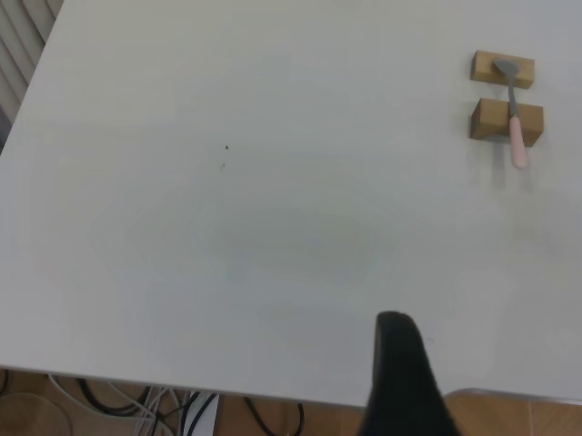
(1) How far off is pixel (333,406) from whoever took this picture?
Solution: Depth: 445 millimetres.
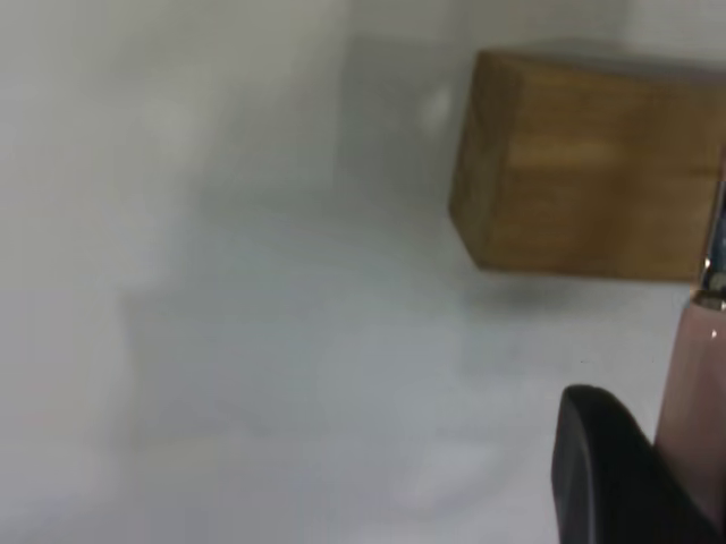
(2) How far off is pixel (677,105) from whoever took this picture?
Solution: Depth: 105 millimetres.
